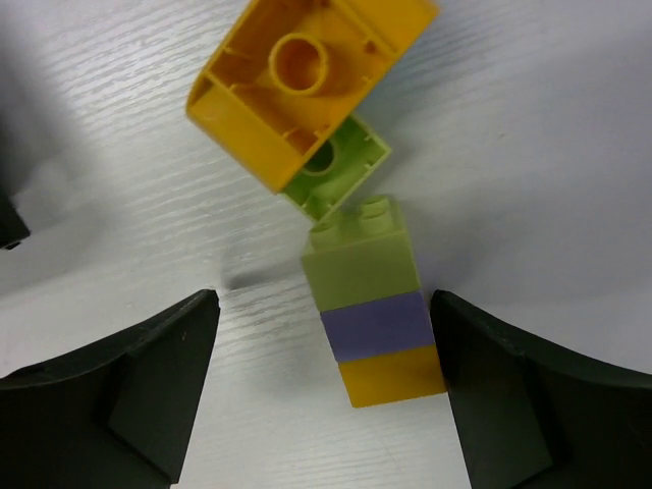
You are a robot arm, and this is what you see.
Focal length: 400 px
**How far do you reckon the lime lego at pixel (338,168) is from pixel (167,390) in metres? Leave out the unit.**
0.076

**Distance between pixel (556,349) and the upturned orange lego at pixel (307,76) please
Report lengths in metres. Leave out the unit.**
0.084

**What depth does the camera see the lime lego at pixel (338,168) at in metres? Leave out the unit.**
0.115

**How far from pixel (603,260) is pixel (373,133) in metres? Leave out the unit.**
0.096

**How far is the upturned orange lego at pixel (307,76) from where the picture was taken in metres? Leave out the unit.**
0.093

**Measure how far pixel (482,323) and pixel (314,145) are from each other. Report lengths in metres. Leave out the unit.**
0.064

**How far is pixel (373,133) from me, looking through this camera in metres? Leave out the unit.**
0.107

